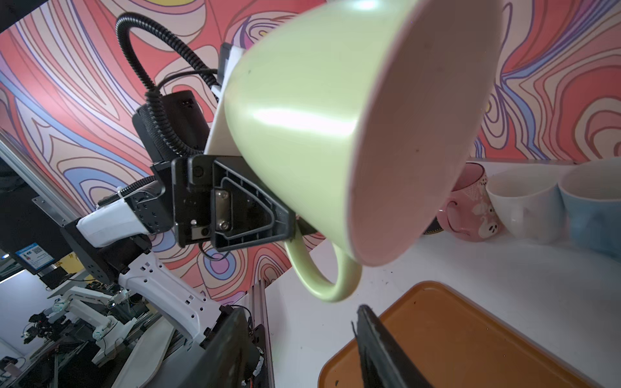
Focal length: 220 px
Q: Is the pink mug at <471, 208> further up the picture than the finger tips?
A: Yes.
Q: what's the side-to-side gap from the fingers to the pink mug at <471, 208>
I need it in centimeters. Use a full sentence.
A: The side-to-side move that centers the gripper on the pink mug at <471, 208> is 29.8 centimeters right.
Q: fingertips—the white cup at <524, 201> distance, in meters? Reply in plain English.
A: Straight-line range from the fingertips to the white cup at <524, 201>: 0.387 meters.
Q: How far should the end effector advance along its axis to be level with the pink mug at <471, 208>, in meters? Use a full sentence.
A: The along-axis distance from the fingertips to the pink mug at <471, 208> works out to 0.271 meters.
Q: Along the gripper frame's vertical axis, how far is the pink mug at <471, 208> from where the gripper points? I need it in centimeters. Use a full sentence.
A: The TCP, moving up or down in the gripper's own frame to center on the pink mug at <471, 208>, needs to go 10.3 centimeters down.
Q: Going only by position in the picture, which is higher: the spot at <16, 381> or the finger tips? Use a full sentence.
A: In the picture, the finger tips appear higher than the spot at <16, 381>.
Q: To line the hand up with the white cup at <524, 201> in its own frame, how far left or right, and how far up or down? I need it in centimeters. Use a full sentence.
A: In the gripper's frame, pointing the fingers straight at the white cup at <524, 201> calls for a shift of 31.8 centimeters right and 6.0 centimeters down.
